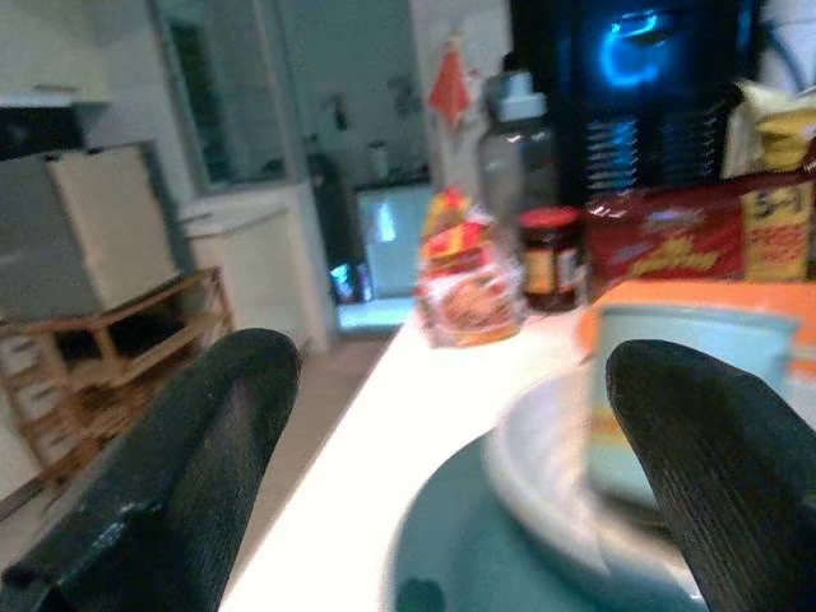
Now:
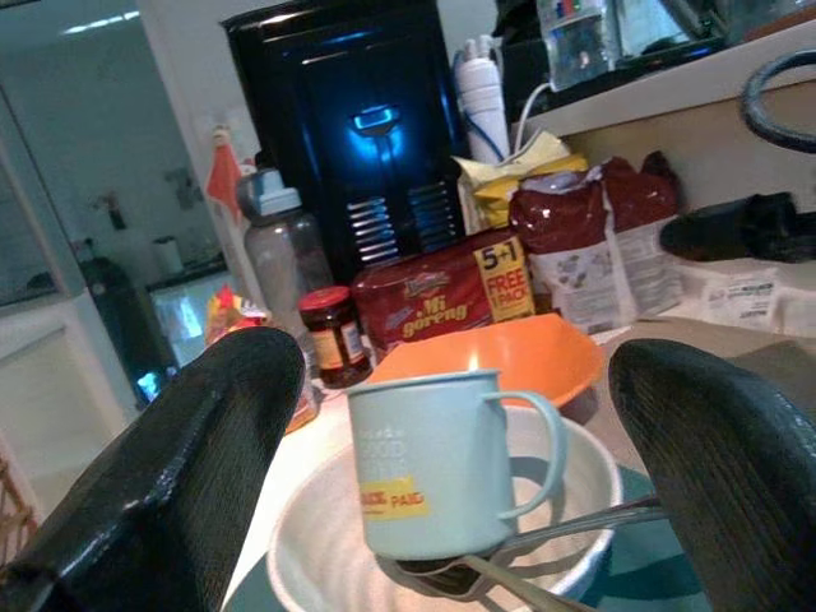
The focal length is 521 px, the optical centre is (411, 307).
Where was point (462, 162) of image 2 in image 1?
[748, 87]
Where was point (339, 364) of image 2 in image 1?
[545, 290]
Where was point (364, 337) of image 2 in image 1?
[581, 267]
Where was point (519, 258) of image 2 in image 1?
[804, 210]
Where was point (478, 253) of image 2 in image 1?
[750, 196]
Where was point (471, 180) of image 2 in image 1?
[755, 110]
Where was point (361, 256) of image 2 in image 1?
[588, 184]
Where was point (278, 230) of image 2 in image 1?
[514, 138]
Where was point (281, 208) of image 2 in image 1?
[522, 115]
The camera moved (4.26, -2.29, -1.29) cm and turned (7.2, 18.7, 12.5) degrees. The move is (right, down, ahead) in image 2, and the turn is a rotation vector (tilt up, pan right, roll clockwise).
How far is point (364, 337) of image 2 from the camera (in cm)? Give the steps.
Same point in image 1: (581, 267)
Lens distortion: small
With the camera's turn undone = (581, 267) rotated by (-7.2, -18.7, -12.5) degrees = (401, 317)
Parallax in x = 401 − 364 = 37 px
Pixels from centre = 401 − 411 = -10 px
Depth = (focal length × move right − pixels from centre × move ahead) / parallax = (521 × 4.26 − (-10) × (-1.29)) / 37 = (2219.46 − 12.9) / 37 = 2206.56 / 37 = 59.6 cm
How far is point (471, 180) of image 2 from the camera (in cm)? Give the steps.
Same point in image 1: (755, 110)
Lens distortion: small
With the camera's turn undone = (755, 110) rotated by (-7.2, -18.7, -12.5) degrees = (507, 160)
Parallax in x = 507 − 471 = 36 px
Pixels from centre = 507 − 411 = 96 px
Depth = (focal length × move right − pixels from centre × move ahead) / parallax = (521 × 4.26 − 96 × (-1.29)) / 36 = (2219.46 − (-123.84)) / 36 = 2343.3 / 36 = 65.1 cm
